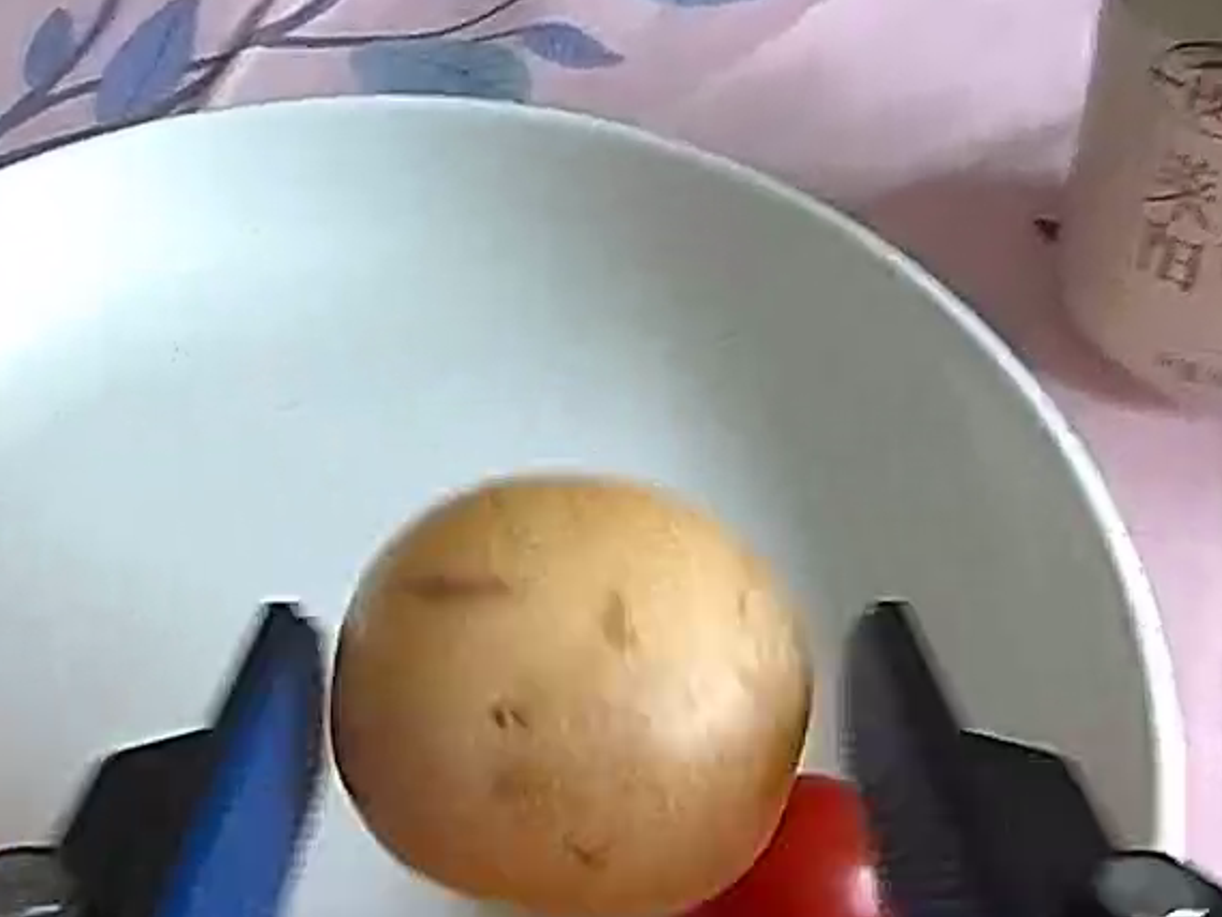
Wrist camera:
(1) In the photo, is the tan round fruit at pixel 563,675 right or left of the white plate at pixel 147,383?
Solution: right
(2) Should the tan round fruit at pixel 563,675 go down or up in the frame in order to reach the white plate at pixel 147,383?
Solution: up
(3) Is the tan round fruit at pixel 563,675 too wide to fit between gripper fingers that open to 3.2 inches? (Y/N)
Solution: N.
